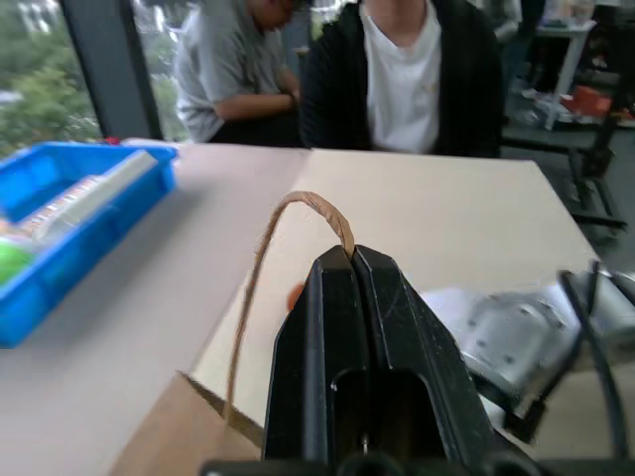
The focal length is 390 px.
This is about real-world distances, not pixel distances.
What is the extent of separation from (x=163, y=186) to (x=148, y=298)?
0.216 metres

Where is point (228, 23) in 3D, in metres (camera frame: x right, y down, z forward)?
(-0.253, -0.653, 1.163)

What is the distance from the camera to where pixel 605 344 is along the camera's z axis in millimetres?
225

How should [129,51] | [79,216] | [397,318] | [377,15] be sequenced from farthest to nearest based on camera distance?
1. [129,51]
2. [377,15]
3. [79,216]
4. [397,318]

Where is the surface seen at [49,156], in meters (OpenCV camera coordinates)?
(-0.401, -0.130, 0.591)

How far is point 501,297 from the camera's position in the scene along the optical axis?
10.11 inches

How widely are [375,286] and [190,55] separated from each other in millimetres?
1342

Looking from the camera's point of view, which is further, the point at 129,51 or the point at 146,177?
the point at 129,51

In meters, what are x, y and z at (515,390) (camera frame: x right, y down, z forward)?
(0.109, 0.081, 0.211)

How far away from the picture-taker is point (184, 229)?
503 millimetres

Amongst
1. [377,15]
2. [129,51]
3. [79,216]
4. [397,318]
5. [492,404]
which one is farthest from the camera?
[129,51]

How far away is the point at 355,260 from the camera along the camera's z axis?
0.085 m

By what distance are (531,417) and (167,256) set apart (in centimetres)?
38.6

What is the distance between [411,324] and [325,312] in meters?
0.014

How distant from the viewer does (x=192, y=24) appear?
1.164 metres

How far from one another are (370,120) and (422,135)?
12.3 cm

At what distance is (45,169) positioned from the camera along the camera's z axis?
1.918 feet

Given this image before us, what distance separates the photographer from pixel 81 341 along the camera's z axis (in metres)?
0.355

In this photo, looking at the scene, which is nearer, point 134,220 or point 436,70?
point 134,220

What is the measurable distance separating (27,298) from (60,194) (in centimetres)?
28.7

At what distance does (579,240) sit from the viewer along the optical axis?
45.0 centimetres

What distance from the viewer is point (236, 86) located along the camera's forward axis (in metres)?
1.246

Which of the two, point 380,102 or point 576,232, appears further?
point 380,102
